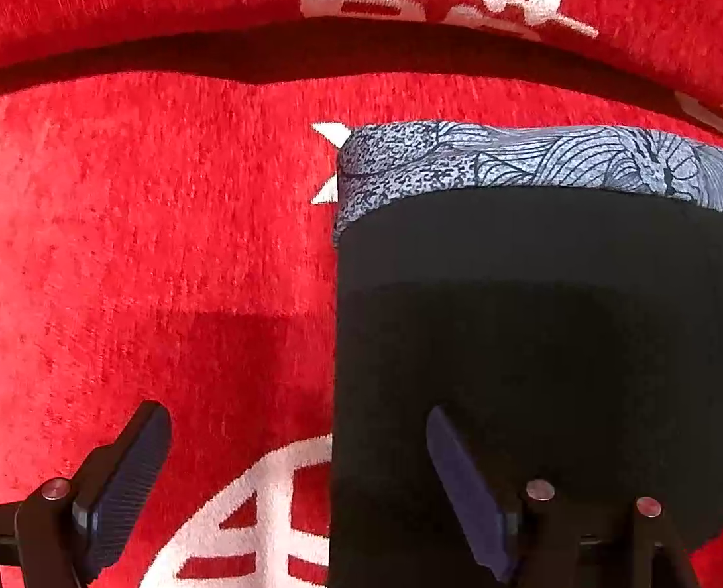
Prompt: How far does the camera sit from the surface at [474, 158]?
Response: 5.3 in, roughly.

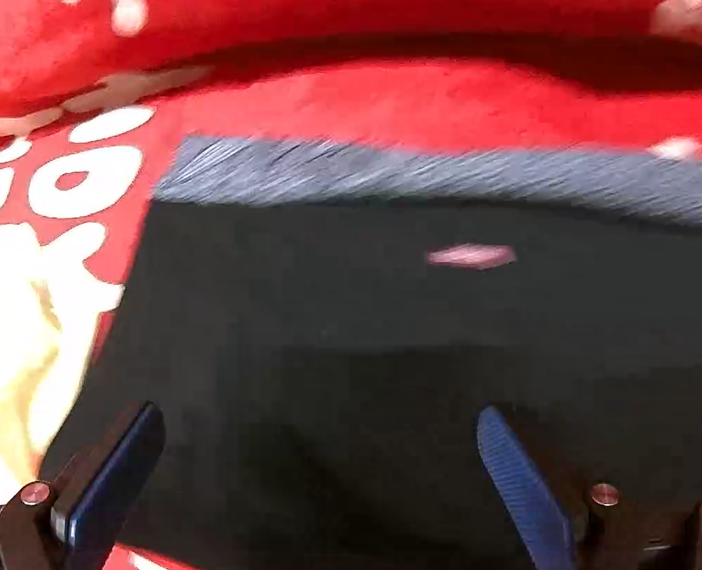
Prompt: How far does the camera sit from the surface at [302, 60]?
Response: 9.9 in, roughly.

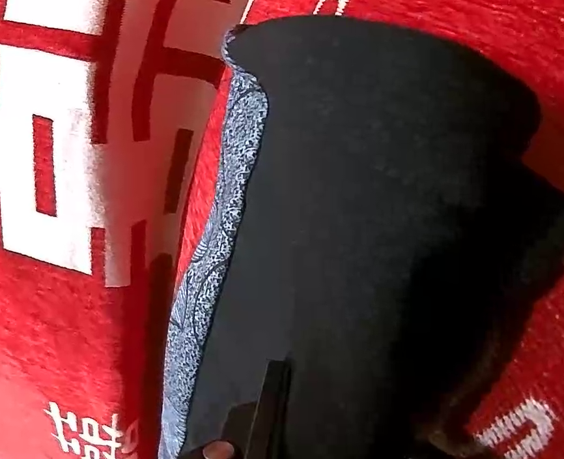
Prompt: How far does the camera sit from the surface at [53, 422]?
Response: 15.9 in, roughly.

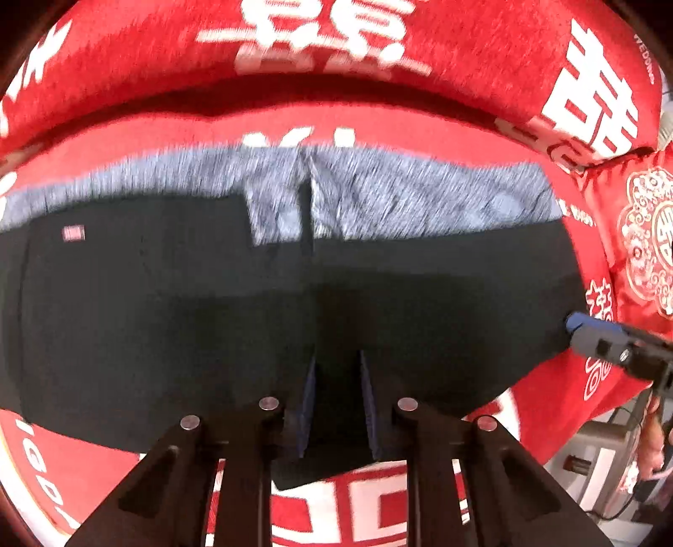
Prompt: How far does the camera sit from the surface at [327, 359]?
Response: 5.0 in, roughly.

